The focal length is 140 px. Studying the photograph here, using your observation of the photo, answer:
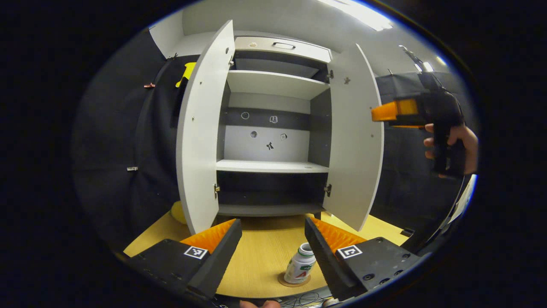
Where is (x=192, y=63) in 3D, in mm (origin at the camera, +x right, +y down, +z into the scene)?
(-697, -901, 757)

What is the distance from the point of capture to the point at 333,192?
19.60 inches

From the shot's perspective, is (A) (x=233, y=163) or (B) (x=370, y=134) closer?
(B) (x=370, y=134)

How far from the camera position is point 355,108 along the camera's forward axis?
0.39m

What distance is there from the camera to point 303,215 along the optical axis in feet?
2.31

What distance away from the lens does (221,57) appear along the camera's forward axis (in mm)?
318

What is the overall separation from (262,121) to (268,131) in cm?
7.2

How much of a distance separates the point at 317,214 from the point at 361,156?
437mm

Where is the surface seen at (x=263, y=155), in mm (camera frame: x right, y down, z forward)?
(-59, -3, 788)

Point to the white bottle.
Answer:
(299,267)

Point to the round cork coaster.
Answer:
(283, 281)

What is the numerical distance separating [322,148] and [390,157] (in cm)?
99.6

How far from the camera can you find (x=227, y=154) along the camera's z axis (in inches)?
29.54

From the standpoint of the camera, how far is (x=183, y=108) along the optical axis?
0.682 feet

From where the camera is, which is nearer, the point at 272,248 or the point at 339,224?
the point at 272,248

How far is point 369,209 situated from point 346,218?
0.371ft

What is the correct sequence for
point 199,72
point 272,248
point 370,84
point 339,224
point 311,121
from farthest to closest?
point 311,121
point 339,224
point 272,248
point 370,84
point 199,72

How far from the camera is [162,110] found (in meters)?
0.73

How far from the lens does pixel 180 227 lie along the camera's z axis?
1.484ft
